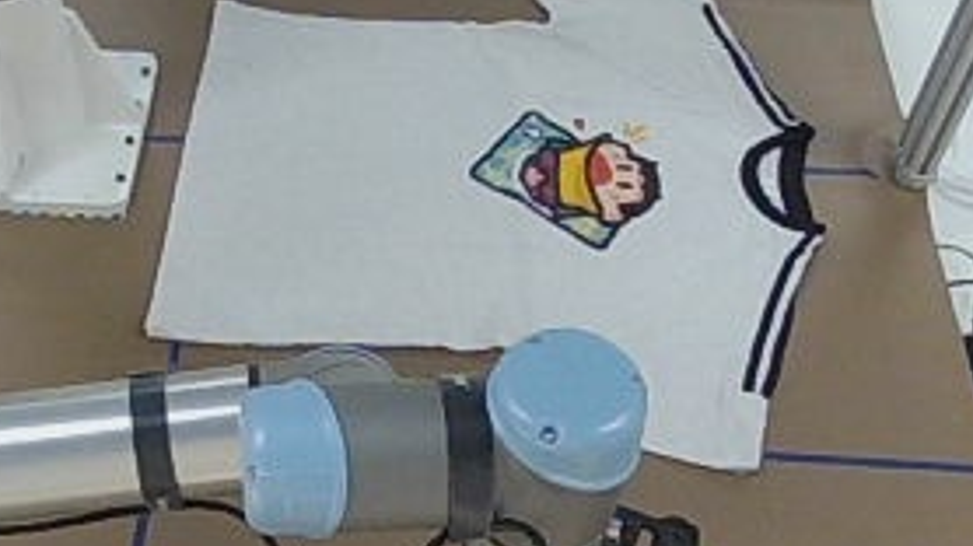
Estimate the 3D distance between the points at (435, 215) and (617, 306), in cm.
22.5
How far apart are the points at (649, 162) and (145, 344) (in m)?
0.606
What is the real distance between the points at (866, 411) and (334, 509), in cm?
83.5
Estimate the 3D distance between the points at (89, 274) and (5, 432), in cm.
66.1
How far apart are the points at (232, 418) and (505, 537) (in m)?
0.171
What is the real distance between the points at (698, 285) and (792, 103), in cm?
33.2
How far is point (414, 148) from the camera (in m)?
1.476
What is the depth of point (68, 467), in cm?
72.8
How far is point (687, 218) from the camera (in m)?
1.411
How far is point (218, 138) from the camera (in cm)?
147.7
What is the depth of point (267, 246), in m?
1.382
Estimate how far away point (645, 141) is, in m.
1.483
